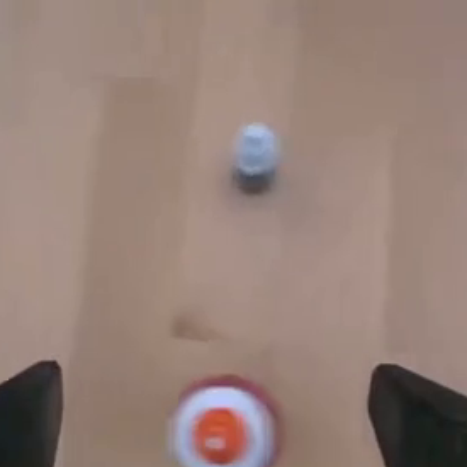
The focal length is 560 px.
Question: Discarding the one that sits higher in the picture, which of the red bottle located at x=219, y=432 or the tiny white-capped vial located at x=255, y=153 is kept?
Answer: the red bottle

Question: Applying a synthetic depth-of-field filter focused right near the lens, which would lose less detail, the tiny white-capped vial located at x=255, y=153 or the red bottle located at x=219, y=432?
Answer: the red bottle

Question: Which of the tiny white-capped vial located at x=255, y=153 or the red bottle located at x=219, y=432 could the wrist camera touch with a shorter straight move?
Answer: the red bottle

